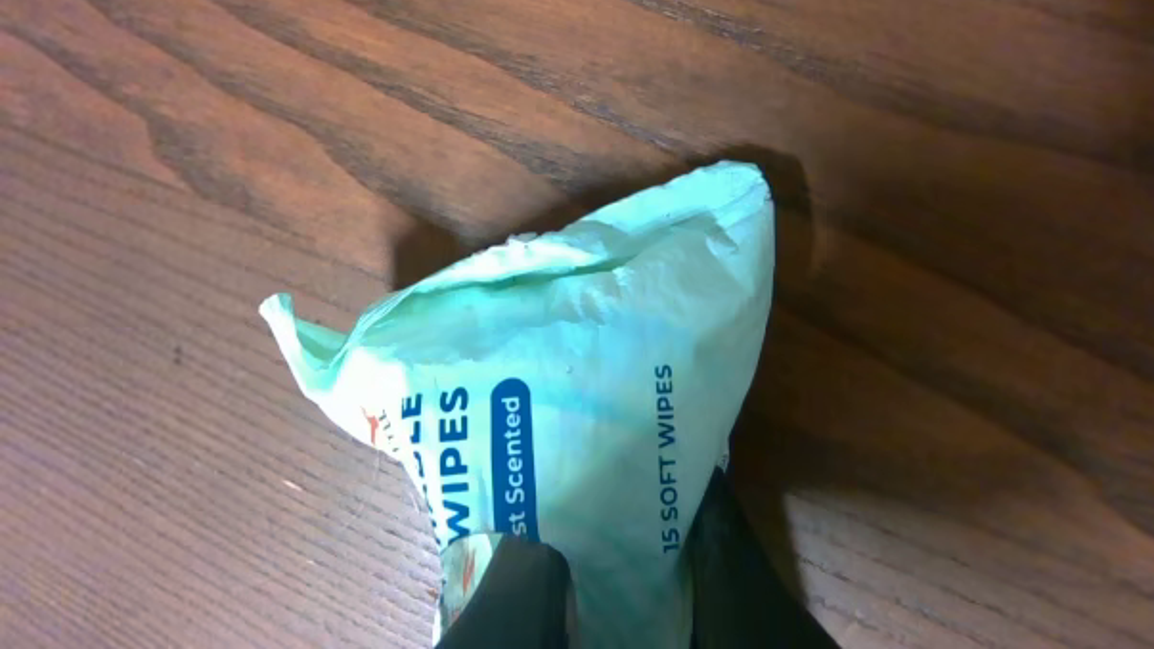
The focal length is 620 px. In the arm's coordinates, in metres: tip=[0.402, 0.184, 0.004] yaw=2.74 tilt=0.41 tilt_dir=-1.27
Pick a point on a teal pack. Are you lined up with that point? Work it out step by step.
Teal pack: at (542, 374)
Where the gripper would land: (605, 529)
Error right in the picture: about -0.005 m
Error up in the picture: about 0.026 m
Picture right, in the arm's axes = (cos(yaw), sin(yaw)) = (cos(2.74), sin(2.74)) = (-0.920, 0.391)
Picture up, in the arm's axes = (-sin(yaw), cos(yaw)) = (-0.391, -0.920)
Move = error right * picture right + error up * picture up = -0.005 * (-0.920, 0.391) + 0.026 * (-0.391, -0.920) = (-0.006, -0.026) m
New position = tip + move = (0.402, 0.184) + (-0.006, -0.026) = (0.396, 0.158) m
Length of the move = sqrt((-0.006)^2 + (-0.026)^2) = 0.027 m
Lined up (within 0.02 m)? 0.027 >= 0.02, so no
